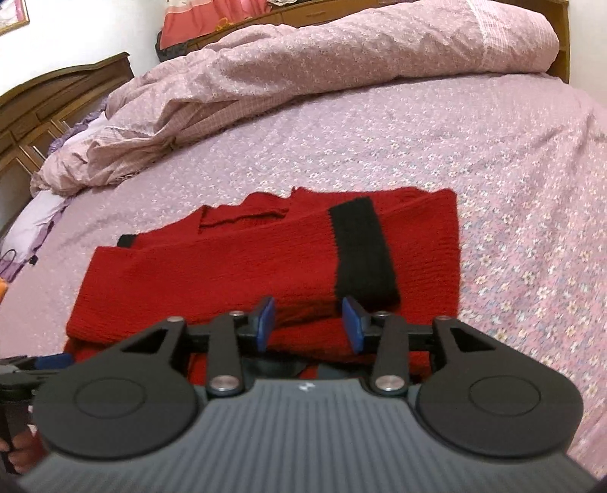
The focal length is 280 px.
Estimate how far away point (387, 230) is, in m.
0.22
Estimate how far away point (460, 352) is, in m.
0.06
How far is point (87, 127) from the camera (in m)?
1.10
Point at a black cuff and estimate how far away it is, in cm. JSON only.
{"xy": [362, 250], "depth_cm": 20.1}
